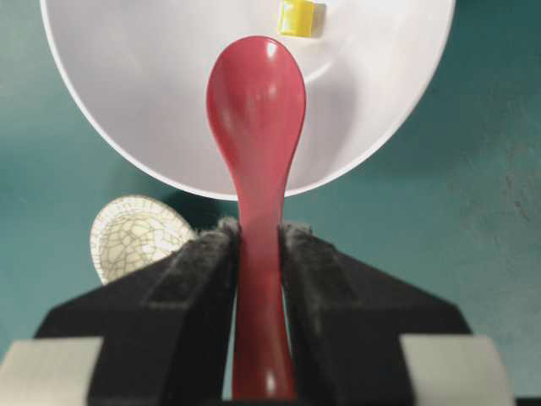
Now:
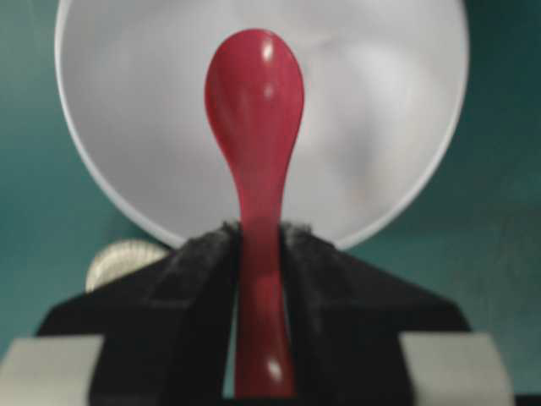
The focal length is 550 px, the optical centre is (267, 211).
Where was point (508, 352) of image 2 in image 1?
[526, 288]
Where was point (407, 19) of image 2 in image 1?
out of view
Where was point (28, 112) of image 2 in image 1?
[20, 69]
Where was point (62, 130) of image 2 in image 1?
[55, 86]
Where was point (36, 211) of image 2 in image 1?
[42, 169]
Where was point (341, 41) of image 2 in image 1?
out of view
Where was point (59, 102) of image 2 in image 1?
[49, 57]
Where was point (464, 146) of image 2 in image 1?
[468, 70]
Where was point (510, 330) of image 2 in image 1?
[528, 265]
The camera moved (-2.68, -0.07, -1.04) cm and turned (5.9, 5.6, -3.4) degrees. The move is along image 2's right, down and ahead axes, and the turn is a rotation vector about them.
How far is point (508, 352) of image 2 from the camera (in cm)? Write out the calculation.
Same point in image 1: (526, 288)
Lens distortion: small
With the camera's turn undone = (526, 288) rotated by (-5.9, -5.6, 3.4) degrees = (461, 356)
Disparity in x = 461 - 508 = -47 px
Pixels from centre = 461 - 267 = 194 px
Depth = (focal length × move right - pixels from centre × move ahead) / disparity = (550 × (-2.68) - 194 × (-1.04)) / (-47) = (-1474 - (-201.76)) / (-47) = -1272.24 / (-47) = 27.1 cm
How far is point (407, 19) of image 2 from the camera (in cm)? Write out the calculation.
Same point in image 1: out of view, so can't triangulate
Depth ≈ 22.0 cm
